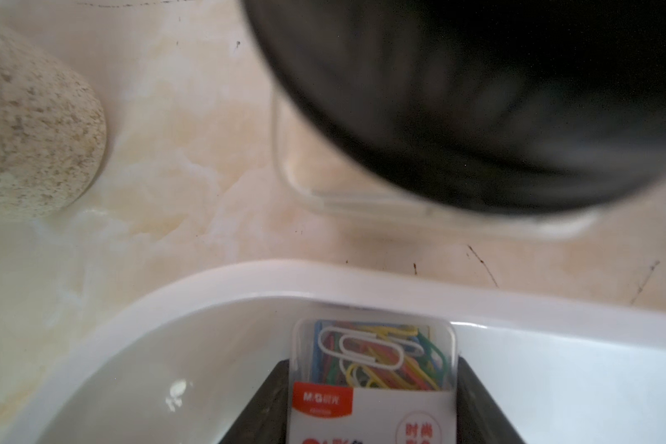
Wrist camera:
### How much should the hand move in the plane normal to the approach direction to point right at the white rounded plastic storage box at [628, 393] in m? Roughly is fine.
right: 0.09 meters and down: 0.01 meters

